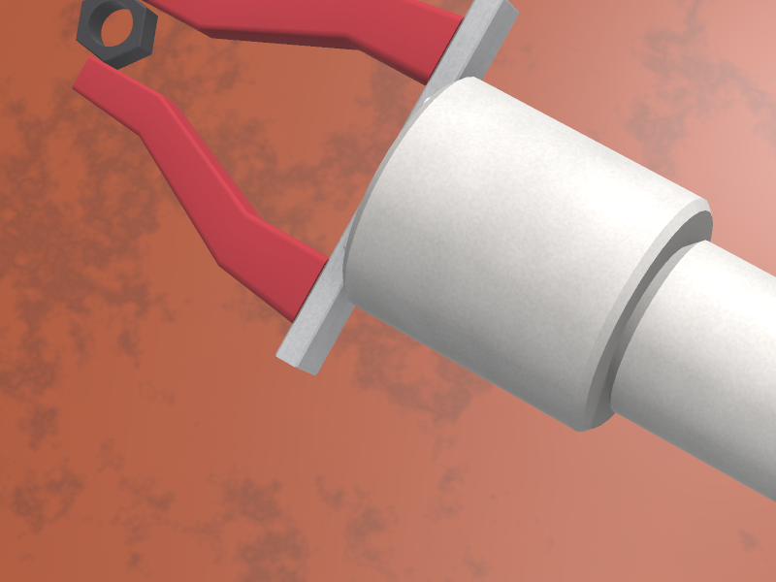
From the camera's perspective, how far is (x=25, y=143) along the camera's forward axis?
203.2 centimetres

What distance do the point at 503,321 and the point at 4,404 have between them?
1.364 m

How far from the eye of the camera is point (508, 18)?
692mm

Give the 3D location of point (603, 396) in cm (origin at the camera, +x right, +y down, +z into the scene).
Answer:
(4.7, 2.3, 66.9)

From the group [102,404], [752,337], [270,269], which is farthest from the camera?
[102,404]

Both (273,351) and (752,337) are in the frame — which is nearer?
(752,337)

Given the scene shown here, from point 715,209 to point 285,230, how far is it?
283 mm

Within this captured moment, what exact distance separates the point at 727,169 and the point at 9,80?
1.578ft

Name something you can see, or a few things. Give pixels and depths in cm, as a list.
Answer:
- nut (129,48): 70.7 cm

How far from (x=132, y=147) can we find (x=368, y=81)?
16.3 centimetres

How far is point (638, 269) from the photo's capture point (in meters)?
0.645

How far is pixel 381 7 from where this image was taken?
68.9cm

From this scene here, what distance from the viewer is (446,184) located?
2.156 ft

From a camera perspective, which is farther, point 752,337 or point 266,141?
point 266,141

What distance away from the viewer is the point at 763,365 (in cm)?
64.2

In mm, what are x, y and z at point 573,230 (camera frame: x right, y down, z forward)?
(39, -13, 650)

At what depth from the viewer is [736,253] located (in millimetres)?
2011

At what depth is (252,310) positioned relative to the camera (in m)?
2.003
